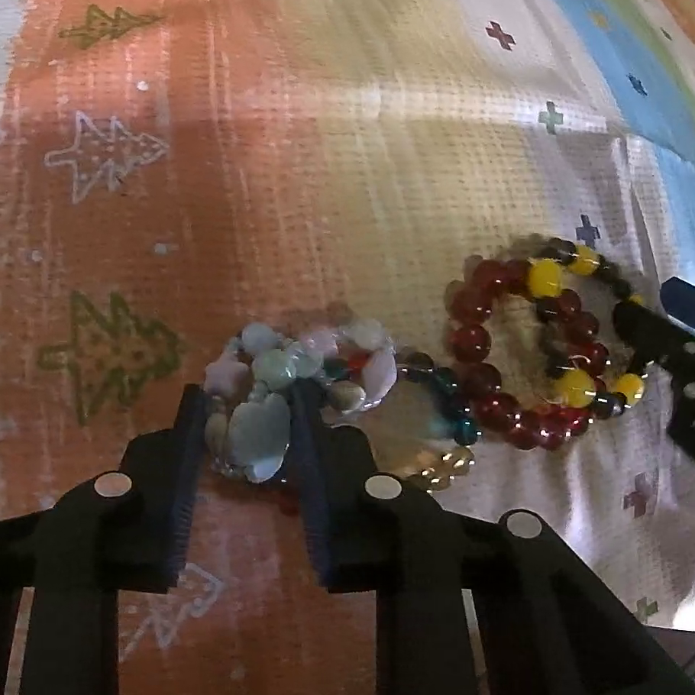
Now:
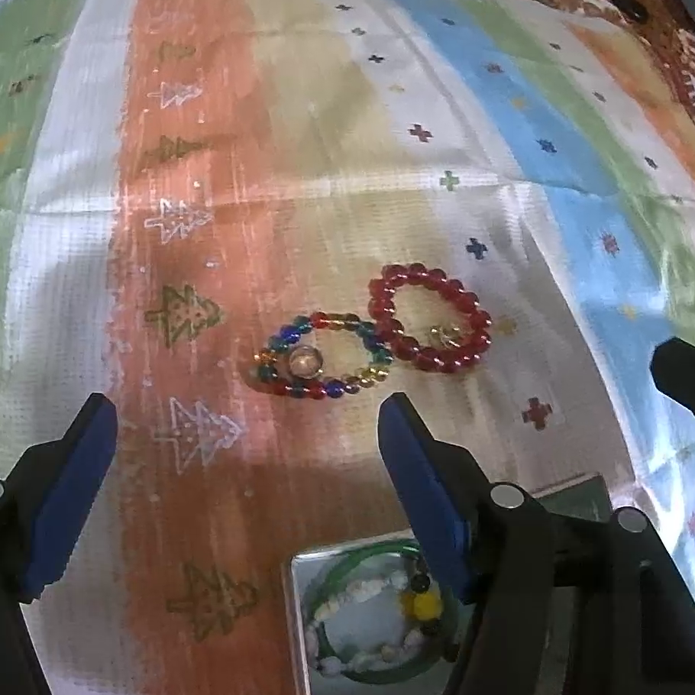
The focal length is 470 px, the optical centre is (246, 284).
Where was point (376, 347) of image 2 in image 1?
[454, 414]
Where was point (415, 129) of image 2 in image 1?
[492, 28]
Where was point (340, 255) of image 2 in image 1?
[399, 234]
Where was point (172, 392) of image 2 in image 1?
hidden
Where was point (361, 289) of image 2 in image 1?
[434, 301]
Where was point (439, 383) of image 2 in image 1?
[535, 465]
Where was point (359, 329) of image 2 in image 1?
[428, 380]
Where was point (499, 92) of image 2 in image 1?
[576, 3]
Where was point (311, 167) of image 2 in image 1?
[346, 65]
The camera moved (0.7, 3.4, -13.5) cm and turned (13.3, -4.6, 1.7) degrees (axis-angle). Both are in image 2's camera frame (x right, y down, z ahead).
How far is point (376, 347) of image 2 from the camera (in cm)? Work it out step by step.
Same point in image 1: (454, 414)
Lens distortion: too large to triangulate
Depth ≈ 25.0 cm
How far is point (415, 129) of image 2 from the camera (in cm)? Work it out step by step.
Same point in image 1: (492, 28)
Lens distortion: too large to triangulate
Depth ≈ 34.5 cm
